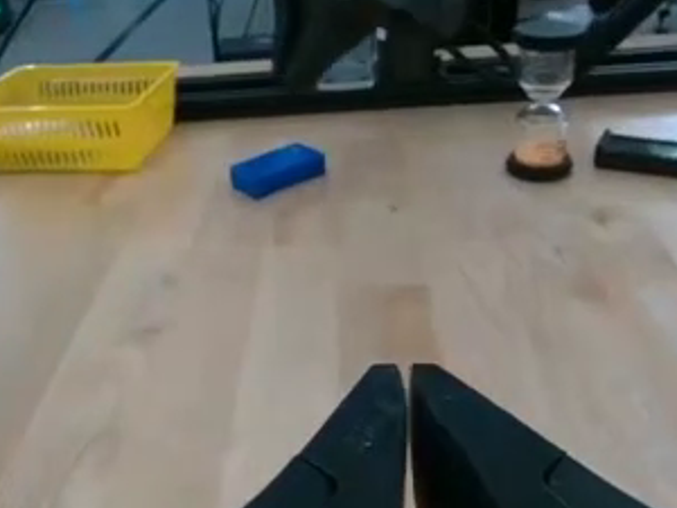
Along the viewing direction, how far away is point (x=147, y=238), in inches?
18.5
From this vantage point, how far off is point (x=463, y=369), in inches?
13.5
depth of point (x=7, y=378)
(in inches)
14.1
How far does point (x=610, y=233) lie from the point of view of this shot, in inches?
17.3
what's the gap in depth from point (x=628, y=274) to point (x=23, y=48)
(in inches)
117.8
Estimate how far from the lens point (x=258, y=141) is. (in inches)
23.6
